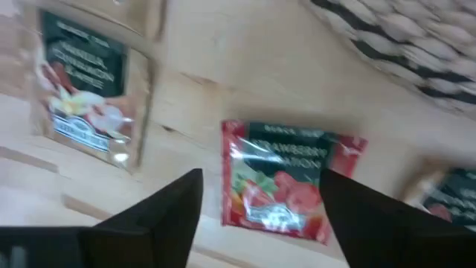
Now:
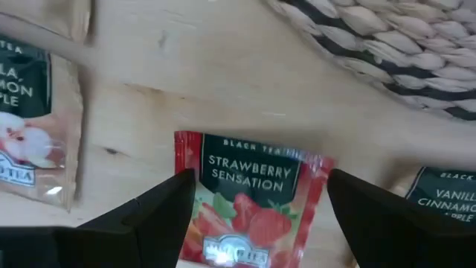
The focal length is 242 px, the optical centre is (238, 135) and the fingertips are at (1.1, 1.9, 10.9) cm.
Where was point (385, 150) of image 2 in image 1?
[413, 147]
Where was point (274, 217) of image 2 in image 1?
[310, 189]
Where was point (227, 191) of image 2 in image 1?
[268, 169]
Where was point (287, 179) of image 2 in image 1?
[322, 157]
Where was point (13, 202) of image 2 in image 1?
[91, 163]
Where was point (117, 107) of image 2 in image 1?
[176, 93]
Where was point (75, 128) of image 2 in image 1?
[141, 108]
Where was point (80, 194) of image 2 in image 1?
[141, 162]
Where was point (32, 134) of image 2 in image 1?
[109, 110]
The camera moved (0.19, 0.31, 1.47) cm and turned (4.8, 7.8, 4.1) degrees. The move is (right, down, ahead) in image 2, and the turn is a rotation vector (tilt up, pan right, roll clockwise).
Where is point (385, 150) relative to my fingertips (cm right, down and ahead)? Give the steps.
In image 1: (413, 147)
Lens distortion: small
Corrected for the turn = (413, 147) rotated by (-4.8, -7.8, -4.1) degrees = (369, 155)
Shift in x = 369 − 385 = -16 px
Pixels from centre = 369 − 238 = 131 px
Depth = (focal length × move right − pixels from centre × move ahead) / shift = (242 × 0.19 − 131 × 1.47) / (-16) = (45.98 − 192.57) / (-16) = -146.59 / (-16) = 9.2 cm
Right of the camera = (x − centre x) × depth / focal length = (385 − 238) × 9.2 / 242 = 5.6 cm
Down from the camera = (y − centre y) × depth / focal length = (150 − 135) × 9.2 / 242 = 0.6 cm
From the fingertips = (right, down, depth) − fingertips = (5.6, 0.6, 9.2) − (1.1, 1.9, 10.9) = (4.5, -1.3, -1.7) cm
Would the fingertips close on that exact spot? no
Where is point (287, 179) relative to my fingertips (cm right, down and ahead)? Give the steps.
In image 1: (322, 157)
Lens distortion: small
Corrected for the turn = (322, 157) rotated by (-4.8, -7.8, -4.1) degrees = (289, 172)
Shift in y = 172 − 179 = -7 px, too small to triangulate
Depth ≈ 9.8 cm
Right of the camera = (x − centre x) × depth / focal length = (287 − 238) × 9.8 / 242 = 2.0 cm
Down from the camera = (y − centre y) × depth / focal length = (179 − 135) × 9.8 / 242 = 1.8 cm
From the fingertips = (right, down, depth) − fingertips = (2.0, 1.8, 9.8) − (1.1, 1.9, 10.9) = (0.9, -0.1, -1.1) cm
Would the fingertips close on that exact spot? yes
